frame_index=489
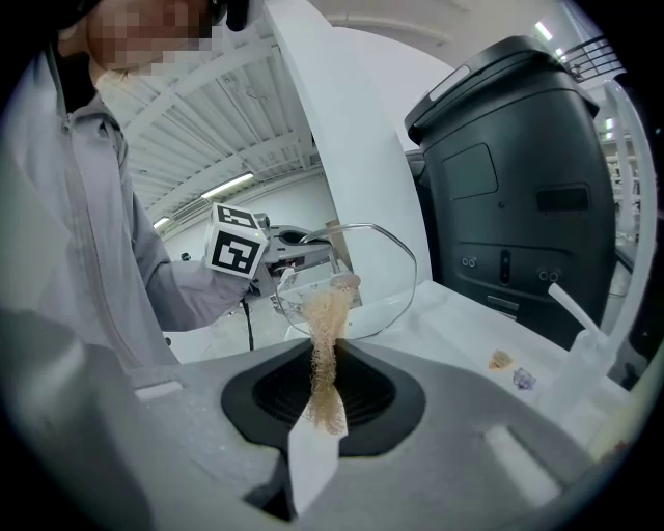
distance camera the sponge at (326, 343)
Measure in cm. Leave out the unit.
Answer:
9.4
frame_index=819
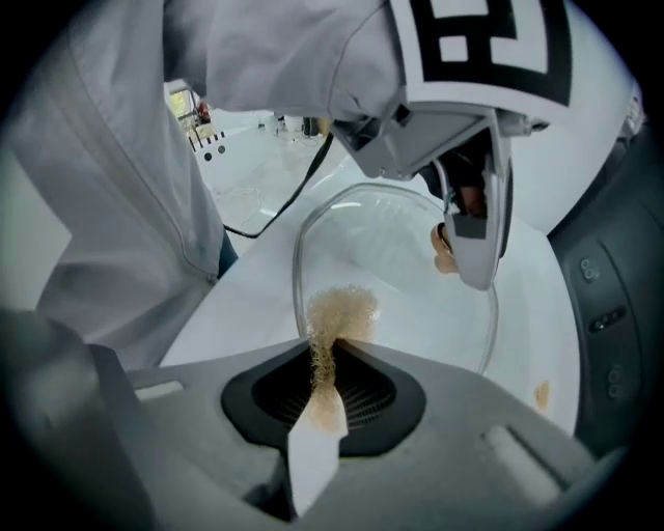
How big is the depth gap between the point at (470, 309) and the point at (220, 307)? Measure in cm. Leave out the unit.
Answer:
5.0
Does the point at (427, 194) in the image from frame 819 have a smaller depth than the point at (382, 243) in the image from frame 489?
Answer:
yes
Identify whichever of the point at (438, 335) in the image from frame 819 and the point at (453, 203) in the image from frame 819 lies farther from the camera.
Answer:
point at (438, 335) in the image from frame 819
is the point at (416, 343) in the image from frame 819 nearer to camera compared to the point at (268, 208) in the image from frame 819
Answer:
yes
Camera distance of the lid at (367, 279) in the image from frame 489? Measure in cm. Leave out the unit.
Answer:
48.6
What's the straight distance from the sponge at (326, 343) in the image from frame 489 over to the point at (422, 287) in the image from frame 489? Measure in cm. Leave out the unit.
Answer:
45.9
